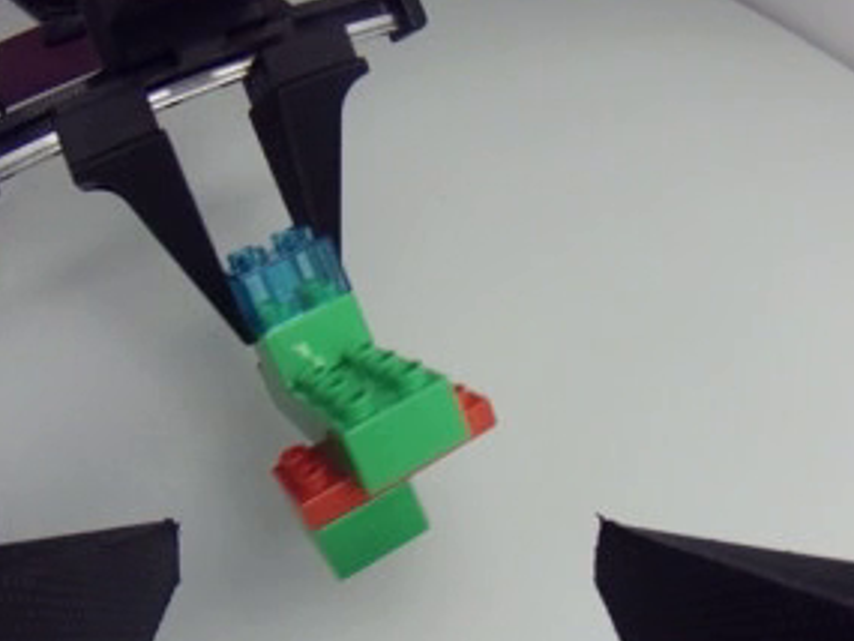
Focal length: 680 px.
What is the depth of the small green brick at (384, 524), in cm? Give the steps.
Actual size ≈ 3.1 cm
Opposite edges: (324, 558), (418, 506)
Size in pixels = √((418 - 324)² + (558 - 506)²) = 107 px
Distance = focal length · actual size / size in pixels = 680 · 3.1 / 107 = 19.7 cm
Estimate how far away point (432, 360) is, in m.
0.352
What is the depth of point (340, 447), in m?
0.173
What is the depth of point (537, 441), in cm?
31.9
